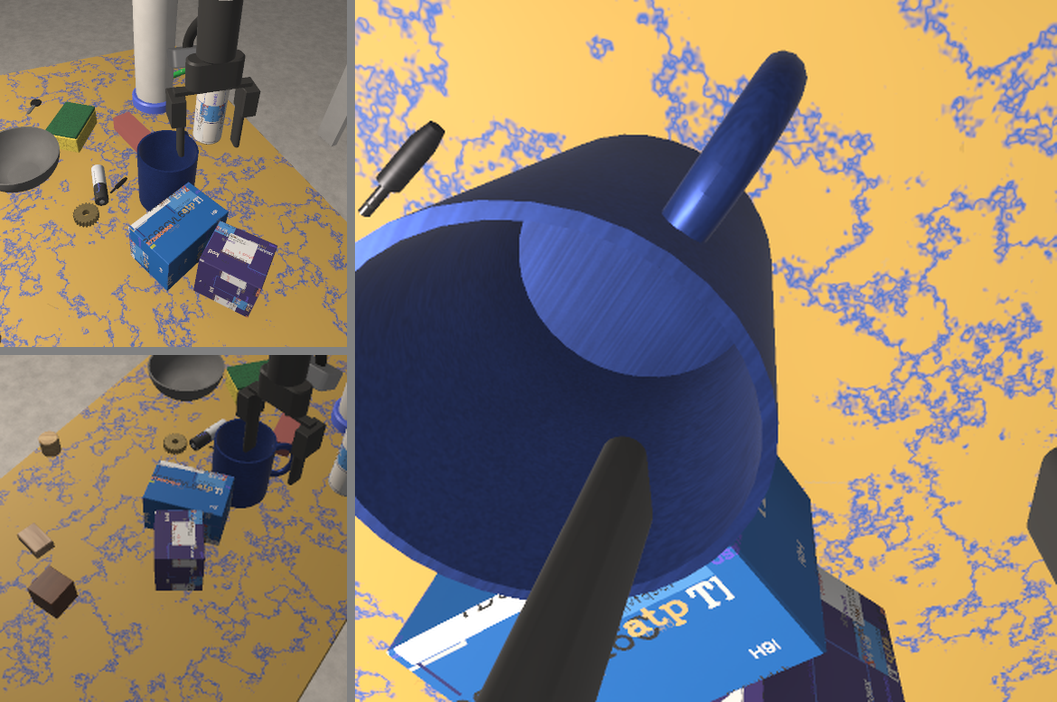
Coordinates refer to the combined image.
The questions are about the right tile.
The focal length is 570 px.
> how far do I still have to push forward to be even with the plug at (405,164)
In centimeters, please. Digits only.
9
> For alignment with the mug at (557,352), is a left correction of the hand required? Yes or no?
Yes
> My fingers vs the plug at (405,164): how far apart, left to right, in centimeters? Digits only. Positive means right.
-12
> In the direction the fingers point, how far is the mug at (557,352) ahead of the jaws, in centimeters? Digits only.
9
